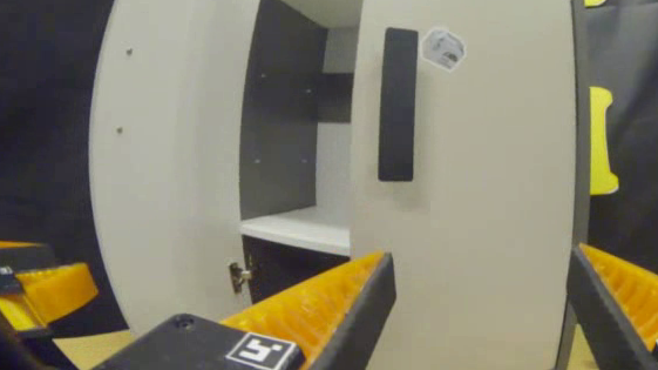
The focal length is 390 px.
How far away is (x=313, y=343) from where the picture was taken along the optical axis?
10.3 cm

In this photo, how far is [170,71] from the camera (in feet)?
1.493

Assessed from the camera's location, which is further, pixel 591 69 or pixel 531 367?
pixel 591 69

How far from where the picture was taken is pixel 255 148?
0.662 meters

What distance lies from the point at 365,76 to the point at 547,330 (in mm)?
391

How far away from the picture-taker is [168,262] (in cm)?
50.1

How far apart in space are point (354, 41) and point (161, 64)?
0.487 m

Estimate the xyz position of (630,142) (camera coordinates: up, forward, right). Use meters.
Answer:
(0.088, 0.708, 0.736)

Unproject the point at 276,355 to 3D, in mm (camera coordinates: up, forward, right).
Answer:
(-49, 88, -17)

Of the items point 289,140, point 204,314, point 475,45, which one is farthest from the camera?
point 289,140

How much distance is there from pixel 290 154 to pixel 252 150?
0.403 feet

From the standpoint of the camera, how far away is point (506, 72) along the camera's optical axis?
334mm

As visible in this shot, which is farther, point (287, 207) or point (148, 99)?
point (287, 207)

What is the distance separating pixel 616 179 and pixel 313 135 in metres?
0.754

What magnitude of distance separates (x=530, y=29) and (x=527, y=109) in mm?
103

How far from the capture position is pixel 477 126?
0.342 m

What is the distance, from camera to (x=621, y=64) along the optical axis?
0.693 m

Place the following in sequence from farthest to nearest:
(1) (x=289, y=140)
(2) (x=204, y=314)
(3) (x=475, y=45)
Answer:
(1) (x=289, y=140)
(2) (x=204, y=314)
(3) (x=475, y=45)

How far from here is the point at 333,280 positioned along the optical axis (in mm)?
141

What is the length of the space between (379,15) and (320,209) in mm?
585

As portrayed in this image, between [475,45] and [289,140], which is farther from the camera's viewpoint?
[289,140]

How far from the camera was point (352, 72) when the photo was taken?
2.613 ft

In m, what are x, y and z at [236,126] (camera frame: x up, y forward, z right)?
(0.098, 0.596, -0.154)
